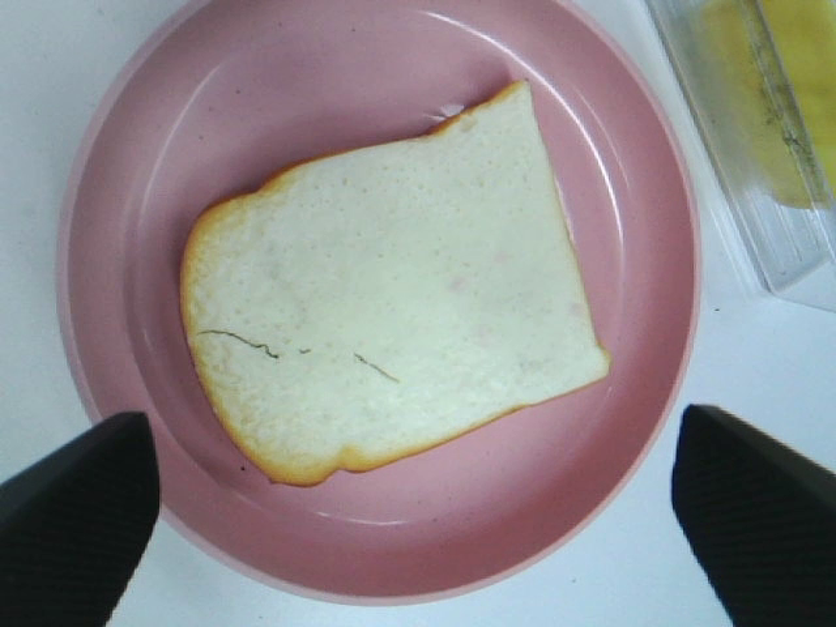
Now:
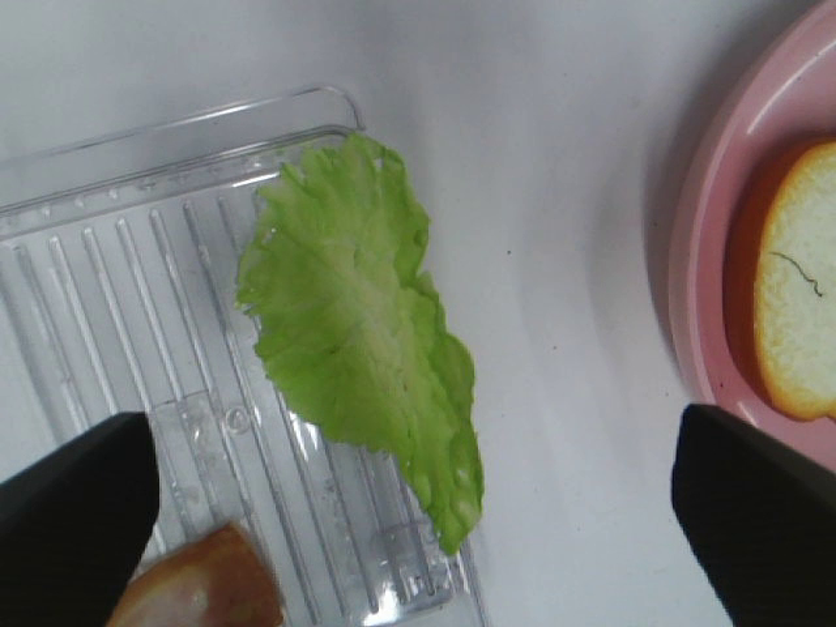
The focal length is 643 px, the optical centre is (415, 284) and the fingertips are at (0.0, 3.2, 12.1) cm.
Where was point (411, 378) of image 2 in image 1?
out of view
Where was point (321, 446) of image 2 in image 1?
out of view
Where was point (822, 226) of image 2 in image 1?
[248, 288]
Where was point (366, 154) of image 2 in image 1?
out of view
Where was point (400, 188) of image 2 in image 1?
out of view
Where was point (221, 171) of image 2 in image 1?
out of view
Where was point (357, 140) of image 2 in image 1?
out of view
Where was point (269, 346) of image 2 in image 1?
out of view
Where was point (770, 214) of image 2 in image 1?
[183, 295]
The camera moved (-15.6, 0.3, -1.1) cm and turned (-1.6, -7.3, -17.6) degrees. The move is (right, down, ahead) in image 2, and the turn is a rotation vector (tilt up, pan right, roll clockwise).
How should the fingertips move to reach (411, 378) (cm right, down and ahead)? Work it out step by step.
Same point in image 1: out of view, so can't triangulate
Depth by eye ≈ 17.8 cm
Right of the camera = (x − centre x) × depth / focal length = (411 − 415) × 17.8 / 643 = -0.1 cm
Down from the camera = (y − centre y) × depth / focal length = (378 − 284) × 17.8 / 643 = 2.6 cm
From the fingertips = (right, down, depth) − fingertips = (-0.1, 2.6, 17.8) − (0.0, 3.2, 12.1) = (-0.1, -0.6, 5.7) cm
Between the fingers? no
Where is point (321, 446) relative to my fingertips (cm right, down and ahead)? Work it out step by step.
Same point in image 1: out of view, so can't triangulate
Depth by eye ≈ 23.3 cm
Right of the camera = (x − centre x) × depth / focal length = (321 − 415) × 23.3 / 643 = -3.4 cm
Down from the camera = (y − centre y) × depth / focal length = (446 − 284) × 23.3 / 643 = 5.9 cm
From the fingertips = (right, down, depth) − fingertips = (-3.4, 5.9, 23.3) − (0.0, 3.2, 12.1) = (-3.4, 2.7, 11.2) cm
Between the fingers? no
